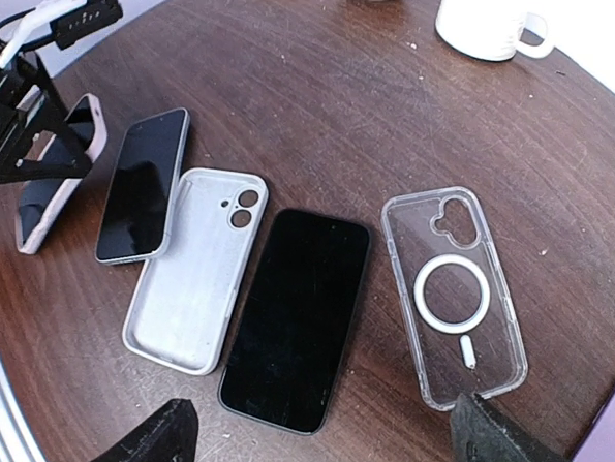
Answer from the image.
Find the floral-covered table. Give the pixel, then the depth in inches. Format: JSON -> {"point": null, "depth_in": null}
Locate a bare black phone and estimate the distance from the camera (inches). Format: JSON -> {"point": [298, 319], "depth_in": 8.7}
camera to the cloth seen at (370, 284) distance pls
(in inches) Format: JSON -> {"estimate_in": null}
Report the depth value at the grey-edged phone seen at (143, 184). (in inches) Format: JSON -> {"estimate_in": 10.5}
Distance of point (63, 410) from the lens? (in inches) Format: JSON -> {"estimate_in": 8.1}
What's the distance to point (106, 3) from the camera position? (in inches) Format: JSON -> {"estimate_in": 7.0}
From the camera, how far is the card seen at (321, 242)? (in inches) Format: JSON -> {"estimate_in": null}
